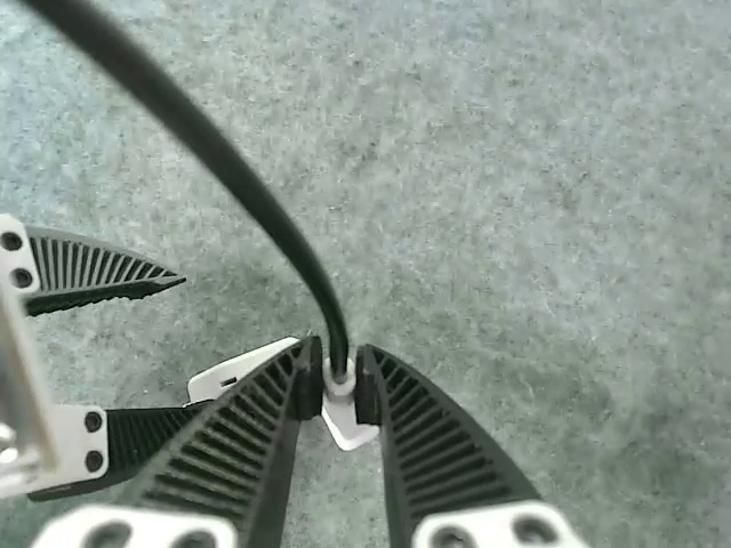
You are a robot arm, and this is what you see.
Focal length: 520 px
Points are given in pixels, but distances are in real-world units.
From the spot at pixel (241, 152), how far is the spot at pixel (296, 386)?
Answer: 7.2 inches
How far into the scene is the spot at pixel (57, 67), counting from the camera?
Answer: 12.1 inches
Let me know the depth of the spot at pixel (241, 152).
Answer: 10.5 inches
how far the spot at pixel (577, 131) from the spot at pixel (184, 186)
Answer: 7.6 inches
Quick one: depth of the spot at pixel (17, 89)?
Answer: 11.9 inches
Say the depth of the spot at pixel (184, 186).
Answer: 10.4 inches
Which one is closer up, the spot at pixel (577, 131) or the spot at pixel (557, 528)?
Answer: The spot at pixel (557, 528)
